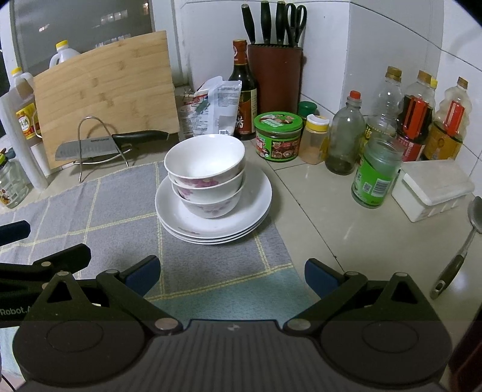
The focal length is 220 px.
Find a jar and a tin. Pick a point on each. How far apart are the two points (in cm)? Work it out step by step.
Jar: pixel (376, 175), depth ≈ 29.5 cm
Tin: pixel (277, 135), depth ≈ 41.2 cm
Difference in the image plane ≈ 16.2 cm
Depth difference = 41.2 - 29.5 = 11.7 cm
Total distance = √(difference in the image plane² + depth difference²) = √(16.2² + 11.7²) = 20.0 cm
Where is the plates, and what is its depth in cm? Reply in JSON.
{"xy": [249, 207], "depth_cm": 35.7}
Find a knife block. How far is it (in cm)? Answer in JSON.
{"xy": [276, 75], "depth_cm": 43.1}
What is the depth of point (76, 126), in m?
0.40
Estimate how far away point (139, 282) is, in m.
0.10
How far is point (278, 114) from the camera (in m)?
0.45
